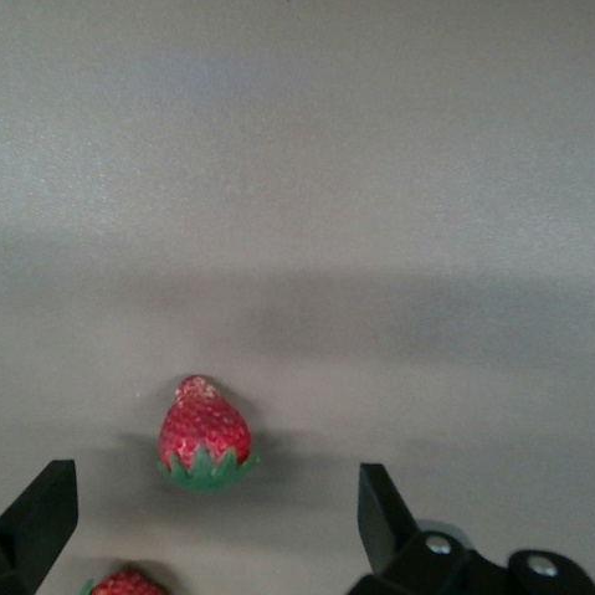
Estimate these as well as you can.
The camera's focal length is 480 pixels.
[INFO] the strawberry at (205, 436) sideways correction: Left 4 millimetres.
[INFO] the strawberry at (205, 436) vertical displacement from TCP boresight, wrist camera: Up 18 millimetres.
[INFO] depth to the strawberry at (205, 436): 149 millimetres.
